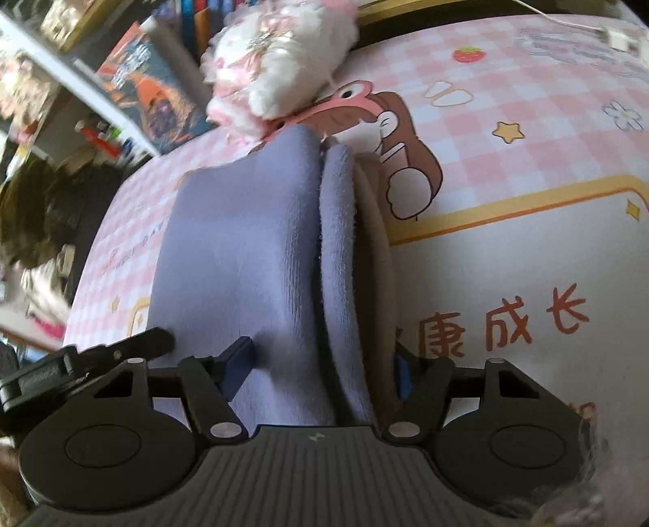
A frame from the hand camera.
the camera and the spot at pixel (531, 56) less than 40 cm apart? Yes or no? yes
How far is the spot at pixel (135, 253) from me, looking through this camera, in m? approximately 0.387 m
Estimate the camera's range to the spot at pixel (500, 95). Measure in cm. approximately 19.2 cm
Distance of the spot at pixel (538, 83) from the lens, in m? approximately 0.176 m
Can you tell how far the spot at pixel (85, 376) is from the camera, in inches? approximately 4.9 in
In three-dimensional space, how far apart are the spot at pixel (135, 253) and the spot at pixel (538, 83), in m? approximately 0.527 m
